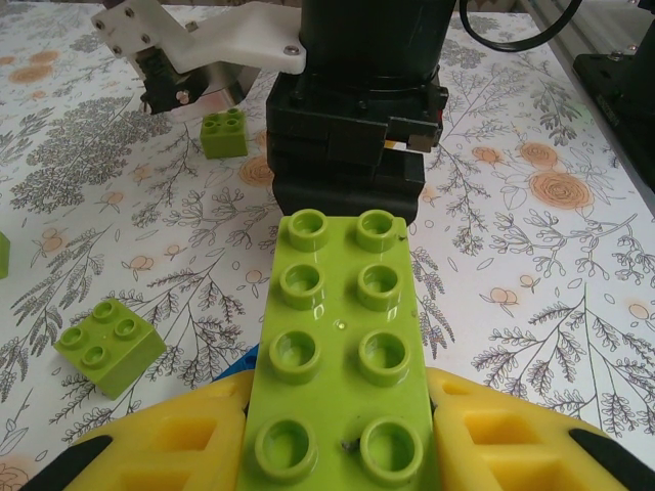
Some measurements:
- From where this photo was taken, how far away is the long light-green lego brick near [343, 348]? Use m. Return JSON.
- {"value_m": 0.075}
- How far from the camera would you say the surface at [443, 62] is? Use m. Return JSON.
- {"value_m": 0.402}
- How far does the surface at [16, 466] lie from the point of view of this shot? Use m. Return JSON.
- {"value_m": 0.159}
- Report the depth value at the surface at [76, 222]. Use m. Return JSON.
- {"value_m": 0.253}
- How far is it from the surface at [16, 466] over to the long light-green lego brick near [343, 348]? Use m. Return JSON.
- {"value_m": 0.168}
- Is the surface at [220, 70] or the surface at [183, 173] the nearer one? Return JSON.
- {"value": "surface at [220, 70]"}
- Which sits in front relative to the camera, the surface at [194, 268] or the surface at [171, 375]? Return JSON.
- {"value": "surface at [171, 375]"}
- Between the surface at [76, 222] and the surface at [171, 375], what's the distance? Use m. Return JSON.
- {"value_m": 0.136}
